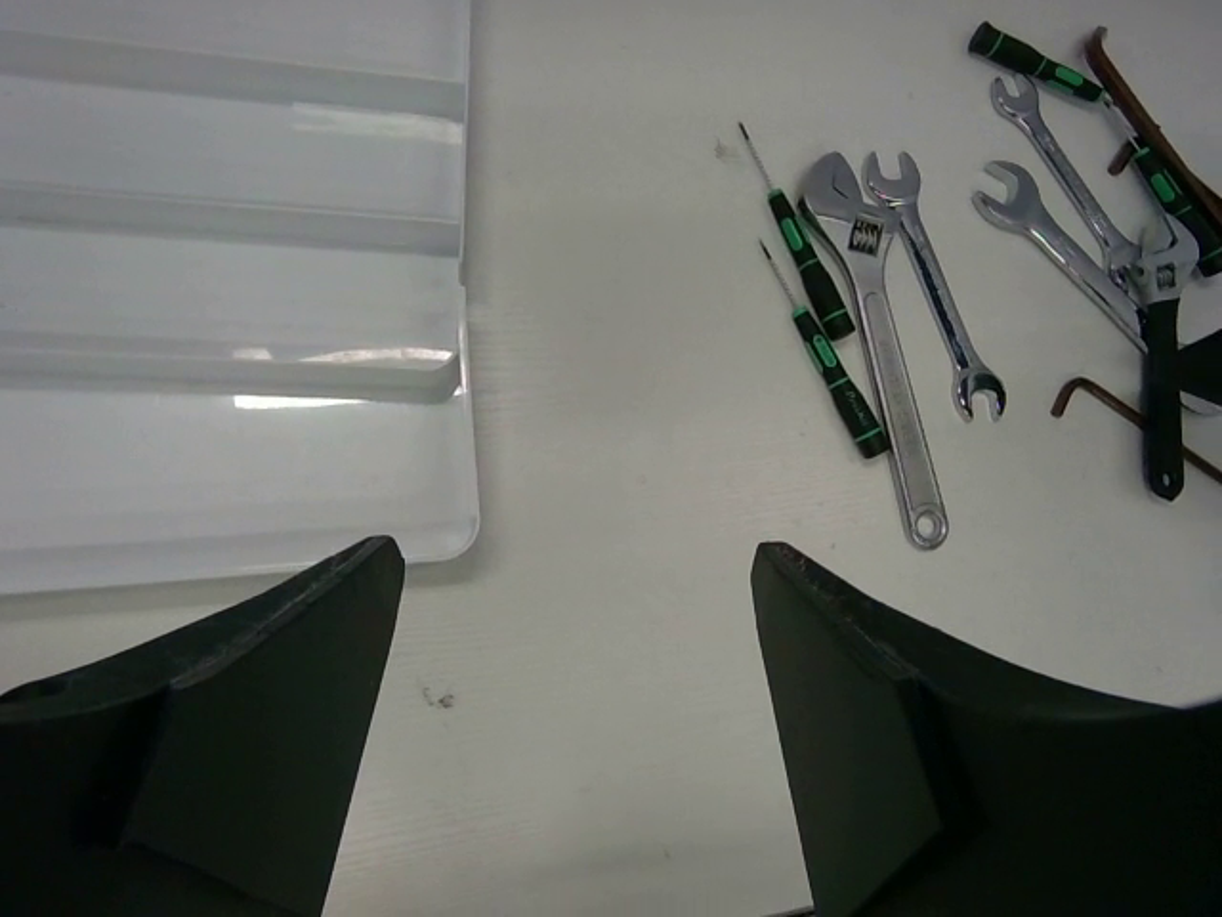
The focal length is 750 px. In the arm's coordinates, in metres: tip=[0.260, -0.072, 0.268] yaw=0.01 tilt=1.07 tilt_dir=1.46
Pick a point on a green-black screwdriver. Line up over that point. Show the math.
Green-black screwdriver: pixel (816, 281)
Spot straight below the gripper: (494, 582)
Offset right in the picture ≈ 0.182 m
Offset up in the picture ≈ 0.176 m
Picture right, in the arm's axes = (cos(yaw), sin(yaw)) = (cos(0.01), sin(0.01)) = (1.000, 0.010)
Picture up, in the arm's axes = (-sin(yaw), cos(yaw)) = (-0.010, 1.000)
Move = offset right * picture right + offset up * picture up = 0.182 * (1.000, 0.010) + 0.176 * (-0.010, 1.000) = (0.180, 0.178) m
New position = tip + move = (0.260, -0.072) + (0.180, 0.178) = (0.440, 0.106) m
Distance to move = sqrt(0.180^2 + 0.178^2) = 0.253 m
Already lined up (within 0.02 m)? 0.253 >= 0.02, so no
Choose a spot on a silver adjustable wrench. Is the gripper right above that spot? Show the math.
Silver adjustable wrench: pixel (860, 228)
Spot straight below the gripper: (494, 582)
Offset right in the picture ≈ 0.213 m
Offset up in the picture ≈ 0.214 m
Picture right, in the arm's axes = (cos(yaw), sin(yaw)) = (cos(0.01), sin(0.01)) = (1.000, 0.010)
Picture up, in the arm's axes = (-sin(yaw), cos(yaw)) = (-0.010, 1.000)
Move = offset right * picture right + offset up * picture up = 0.213 * (1.000, 0.010) + 0.214 * (-0.010, 1.000) = (0.211, 0.216) m
New position = tip + move = (0.260, -0.072) + (0.211, 0.216) = (0.471, 0.144) m
Distance to move = sqrt(0.211^2 + 0.216^2) = 0.302 m
Lined up (within 0.02 m)? 0.302 >= 0.02, so no
